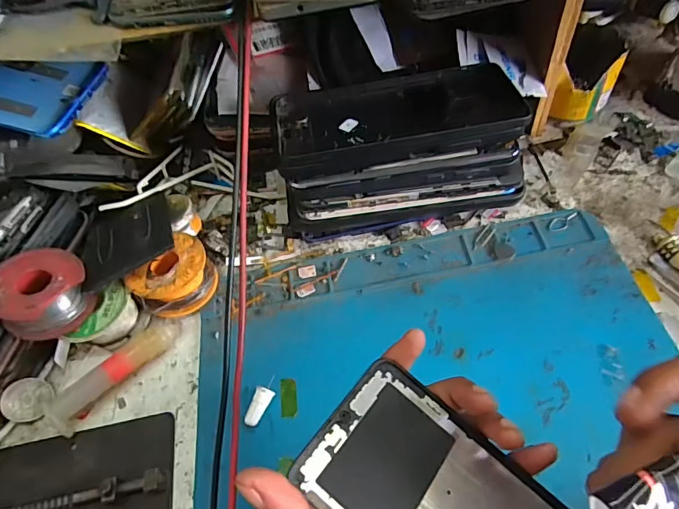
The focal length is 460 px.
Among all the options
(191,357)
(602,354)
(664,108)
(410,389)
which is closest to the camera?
(410,389)

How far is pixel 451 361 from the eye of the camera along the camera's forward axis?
0.935 feet

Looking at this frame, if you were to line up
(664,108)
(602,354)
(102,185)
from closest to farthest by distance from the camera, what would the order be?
(602,354) → (102,185) → (664,108)

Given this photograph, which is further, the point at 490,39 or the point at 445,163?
the point at 490,39

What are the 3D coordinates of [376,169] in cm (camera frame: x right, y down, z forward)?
(2.5, -5.5, 29.9)

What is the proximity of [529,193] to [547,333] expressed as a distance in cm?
12.3

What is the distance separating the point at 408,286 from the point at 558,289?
0.335ft

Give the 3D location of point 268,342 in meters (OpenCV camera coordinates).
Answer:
(-0.046, 0.059, 0.311)

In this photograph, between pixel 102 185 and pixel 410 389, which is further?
pixel 102 185

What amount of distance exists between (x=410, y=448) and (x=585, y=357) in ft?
0.485

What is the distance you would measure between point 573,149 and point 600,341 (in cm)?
16.8

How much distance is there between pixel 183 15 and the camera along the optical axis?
275 mm

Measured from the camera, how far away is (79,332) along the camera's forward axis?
0.304 meters

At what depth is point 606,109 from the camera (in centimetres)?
39.6

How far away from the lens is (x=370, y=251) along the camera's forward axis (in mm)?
342

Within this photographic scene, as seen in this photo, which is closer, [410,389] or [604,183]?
[410,389]

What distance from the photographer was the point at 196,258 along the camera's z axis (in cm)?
32.2

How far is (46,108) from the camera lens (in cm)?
32.8

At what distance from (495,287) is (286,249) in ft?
0.515

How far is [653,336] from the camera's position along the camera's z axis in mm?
277

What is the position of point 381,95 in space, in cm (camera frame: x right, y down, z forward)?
(3.1, -11.5, 33.4)

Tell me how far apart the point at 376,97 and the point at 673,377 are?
0.258 meters

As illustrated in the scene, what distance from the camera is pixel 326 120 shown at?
323mm
